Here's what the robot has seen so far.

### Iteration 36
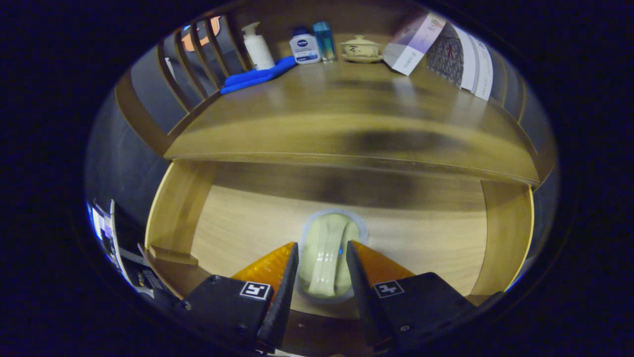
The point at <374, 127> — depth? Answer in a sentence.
It's about 11.6 cm away.
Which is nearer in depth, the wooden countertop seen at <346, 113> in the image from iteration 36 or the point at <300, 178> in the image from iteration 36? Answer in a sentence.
The wooden countertop seen at <346, 113> in the image from iteration 36 sits closer.

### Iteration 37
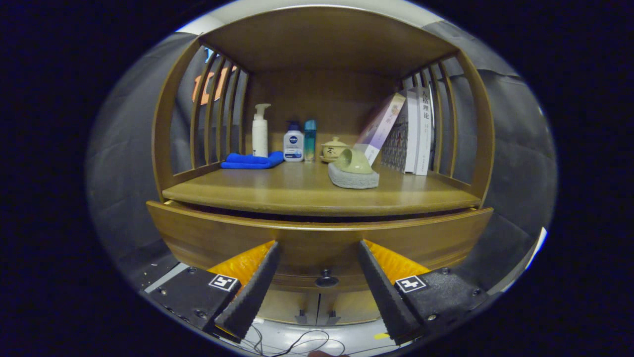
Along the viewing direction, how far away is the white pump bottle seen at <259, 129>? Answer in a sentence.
The depth is 40.0 cm.
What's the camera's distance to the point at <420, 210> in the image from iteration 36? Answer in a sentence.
The camera is 18.8 cm from the point at <420, 210> in the image from iteration 36.
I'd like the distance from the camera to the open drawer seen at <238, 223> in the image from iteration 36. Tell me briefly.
About 22.2 cm.
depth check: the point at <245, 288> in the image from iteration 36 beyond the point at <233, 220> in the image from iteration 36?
no
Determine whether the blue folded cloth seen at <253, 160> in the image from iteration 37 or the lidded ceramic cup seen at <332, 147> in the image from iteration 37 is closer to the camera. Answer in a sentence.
The blue folded cloth is nearer the lens.
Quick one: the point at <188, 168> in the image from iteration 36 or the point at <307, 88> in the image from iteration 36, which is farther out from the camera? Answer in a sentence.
The more distant is the point at <188, 168> in the image from iteration 36.
